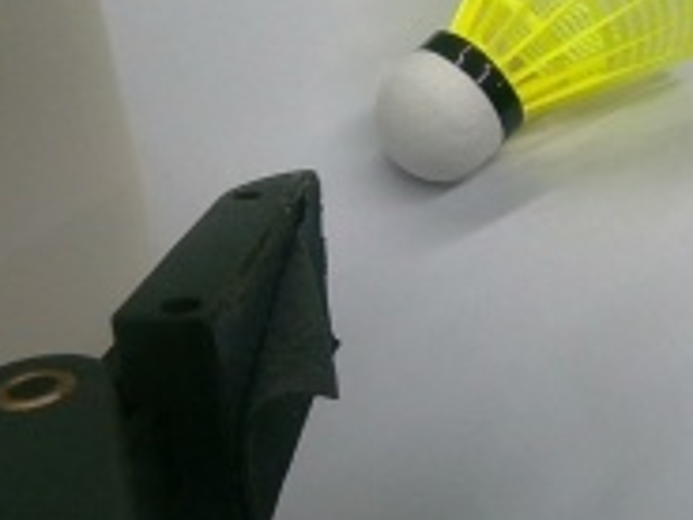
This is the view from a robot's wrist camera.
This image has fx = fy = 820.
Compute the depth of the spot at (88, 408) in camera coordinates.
7.6 cm
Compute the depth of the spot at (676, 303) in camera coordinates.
16.1 cm
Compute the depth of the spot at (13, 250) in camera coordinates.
11.0 cm
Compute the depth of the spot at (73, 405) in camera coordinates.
7.7 cm
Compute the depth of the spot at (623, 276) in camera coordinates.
16.5 cm
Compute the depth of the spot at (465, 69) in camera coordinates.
16.0 cm
